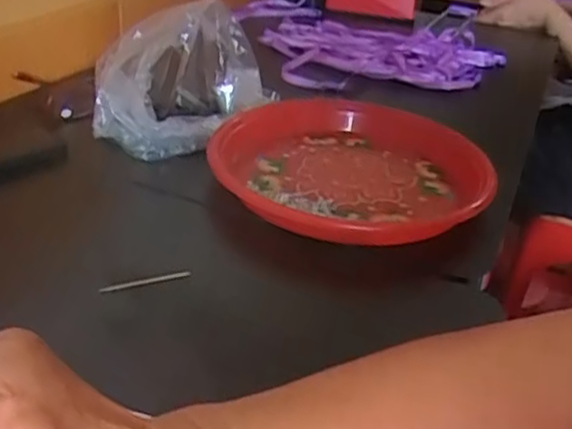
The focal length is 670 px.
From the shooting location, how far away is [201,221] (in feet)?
1.731

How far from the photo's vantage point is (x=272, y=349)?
0.396 metres

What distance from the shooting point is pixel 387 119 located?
636 mm

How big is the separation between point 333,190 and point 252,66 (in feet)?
0.493

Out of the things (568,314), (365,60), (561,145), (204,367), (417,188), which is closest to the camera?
(568,314)

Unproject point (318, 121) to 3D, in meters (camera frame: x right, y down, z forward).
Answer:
(0.033, -0.093, 0.661)

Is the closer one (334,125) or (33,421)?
(33,421)

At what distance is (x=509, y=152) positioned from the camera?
1109 millimetres

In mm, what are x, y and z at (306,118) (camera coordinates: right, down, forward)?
(21, -97, 668)

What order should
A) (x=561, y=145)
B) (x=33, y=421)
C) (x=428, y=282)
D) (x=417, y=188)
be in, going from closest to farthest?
(x=33, y=421)
(x=428, y=282)
(x=417, y=188)
(x=561, y=145)

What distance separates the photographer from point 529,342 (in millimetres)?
308

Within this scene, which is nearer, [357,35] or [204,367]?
[204,367]

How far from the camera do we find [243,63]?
2.023 feet

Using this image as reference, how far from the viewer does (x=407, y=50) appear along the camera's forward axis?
883 millimetres

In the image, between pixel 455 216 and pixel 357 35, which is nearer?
pixel 455 216

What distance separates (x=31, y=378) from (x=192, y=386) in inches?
8.34

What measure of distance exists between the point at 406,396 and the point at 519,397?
5.1cm

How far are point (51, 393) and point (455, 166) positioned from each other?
0.450 metres

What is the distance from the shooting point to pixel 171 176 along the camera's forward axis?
566 mm

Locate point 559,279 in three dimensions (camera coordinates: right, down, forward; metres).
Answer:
(0.625, 0.148, 1.503)

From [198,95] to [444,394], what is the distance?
46.4cm

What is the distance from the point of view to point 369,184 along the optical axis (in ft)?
1.842

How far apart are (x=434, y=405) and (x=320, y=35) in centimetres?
68.0
